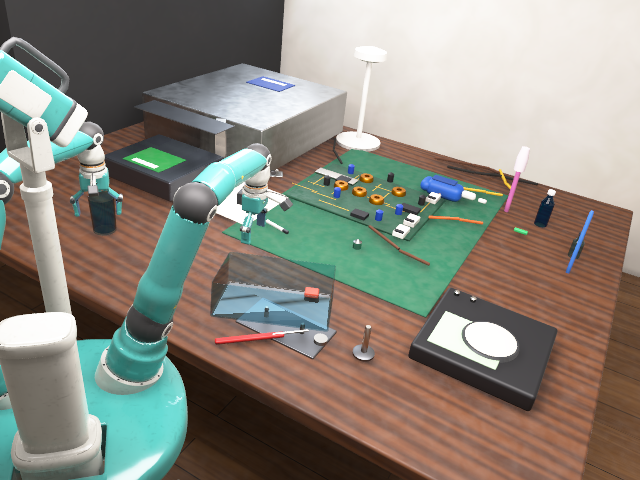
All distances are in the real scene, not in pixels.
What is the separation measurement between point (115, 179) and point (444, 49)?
2356 mm

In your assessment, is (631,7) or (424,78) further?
(424,78)

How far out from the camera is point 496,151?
3886mm

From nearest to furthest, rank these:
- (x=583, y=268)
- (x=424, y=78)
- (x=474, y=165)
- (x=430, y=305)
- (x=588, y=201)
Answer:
(x=430, y=305), (x=583, y=268), (x=588, y=201), (x=474, y=165), (x=424, y=78)

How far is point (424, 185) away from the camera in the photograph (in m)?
2.765

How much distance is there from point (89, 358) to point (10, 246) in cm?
88.1

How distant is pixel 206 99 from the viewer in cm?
290.9

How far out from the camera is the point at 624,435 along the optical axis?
8.451 feet

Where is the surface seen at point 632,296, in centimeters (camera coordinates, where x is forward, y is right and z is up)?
(355.5, 197.5, -35.7)

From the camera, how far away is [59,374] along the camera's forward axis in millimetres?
1054

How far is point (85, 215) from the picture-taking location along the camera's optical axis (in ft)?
7.622

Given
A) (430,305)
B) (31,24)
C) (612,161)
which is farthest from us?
(612,161)

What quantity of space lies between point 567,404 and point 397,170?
1.611 meters

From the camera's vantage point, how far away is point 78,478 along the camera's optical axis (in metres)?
1.174

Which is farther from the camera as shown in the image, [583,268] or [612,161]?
[612,161]

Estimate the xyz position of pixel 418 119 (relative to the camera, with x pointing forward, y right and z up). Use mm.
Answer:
(4073, 713, 873)

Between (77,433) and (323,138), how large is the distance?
2337 millimetres

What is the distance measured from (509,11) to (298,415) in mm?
2960

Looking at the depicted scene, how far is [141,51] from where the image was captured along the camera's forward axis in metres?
3.129

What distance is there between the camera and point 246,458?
2.274 meters

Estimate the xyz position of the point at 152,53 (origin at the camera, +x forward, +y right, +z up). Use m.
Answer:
(3.204, -0.954, 1.062)

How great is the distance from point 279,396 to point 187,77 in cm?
252.0

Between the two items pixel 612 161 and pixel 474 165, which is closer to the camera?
pixel 474 165
